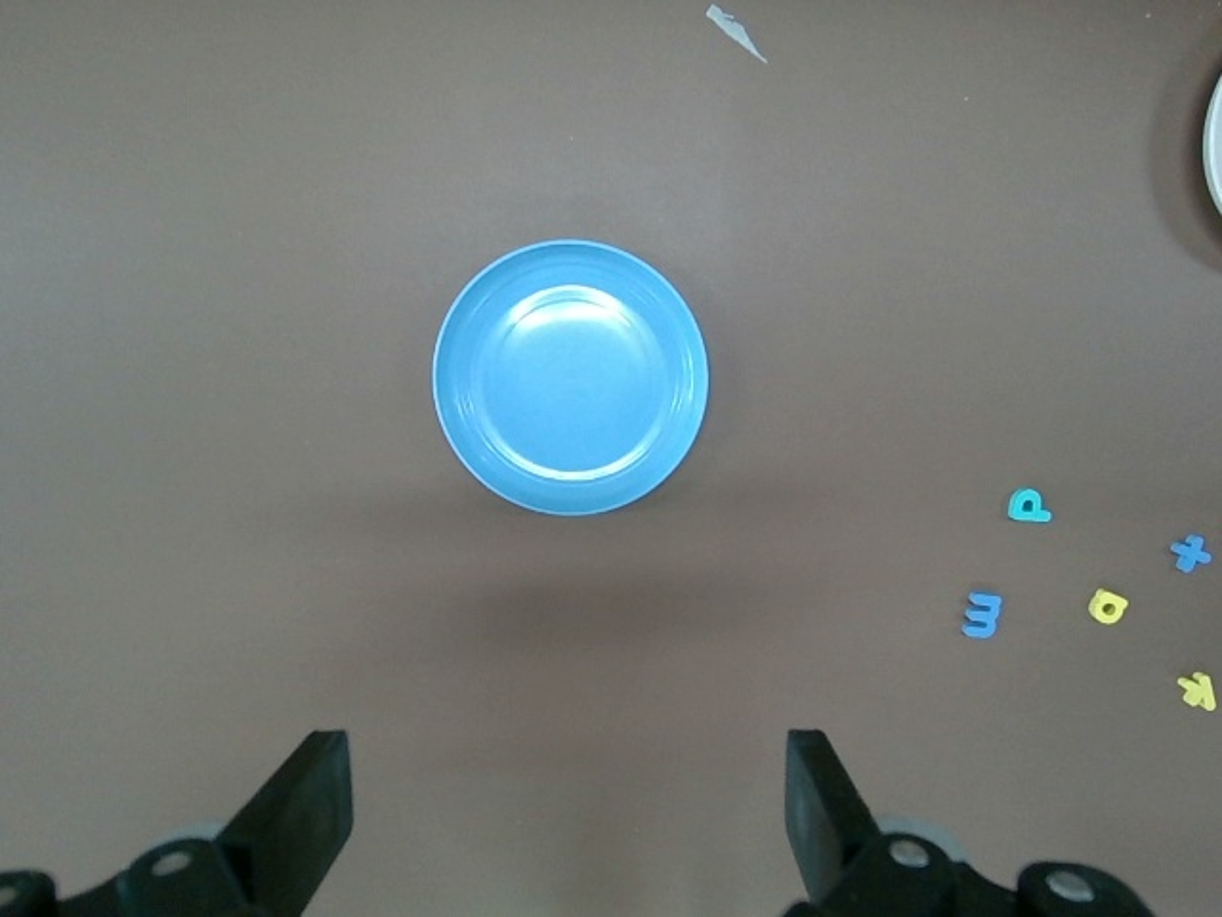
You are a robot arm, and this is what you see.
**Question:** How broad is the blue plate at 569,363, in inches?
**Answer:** 7.7 inches

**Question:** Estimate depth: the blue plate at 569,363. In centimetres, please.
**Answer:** 54.8 centimetres

